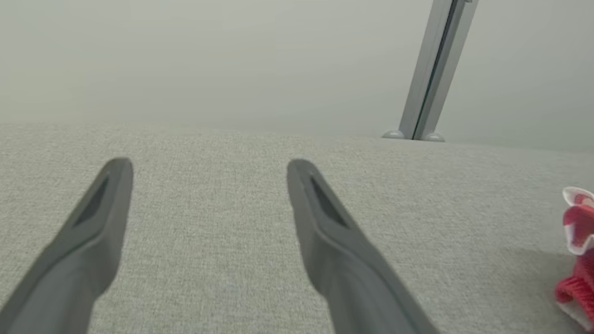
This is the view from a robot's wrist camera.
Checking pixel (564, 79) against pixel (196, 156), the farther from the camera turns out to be pixel (564, 79).
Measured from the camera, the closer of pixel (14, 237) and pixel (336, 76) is pixel (14, 237).
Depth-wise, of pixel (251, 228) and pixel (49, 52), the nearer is pixel (251, 228).
